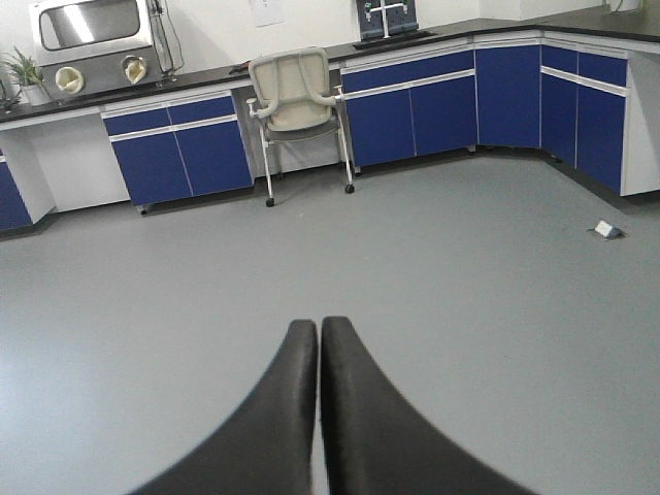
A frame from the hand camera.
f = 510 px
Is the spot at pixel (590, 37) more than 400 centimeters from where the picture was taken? nope
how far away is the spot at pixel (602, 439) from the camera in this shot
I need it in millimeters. 1167 millimeters
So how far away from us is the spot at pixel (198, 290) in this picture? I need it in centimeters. 218.1 centimeters
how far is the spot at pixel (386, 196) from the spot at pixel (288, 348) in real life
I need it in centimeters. 275.8 centimeters
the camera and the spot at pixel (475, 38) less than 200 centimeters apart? nope
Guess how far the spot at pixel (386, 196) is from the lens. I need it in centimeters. 282.4 centimeters
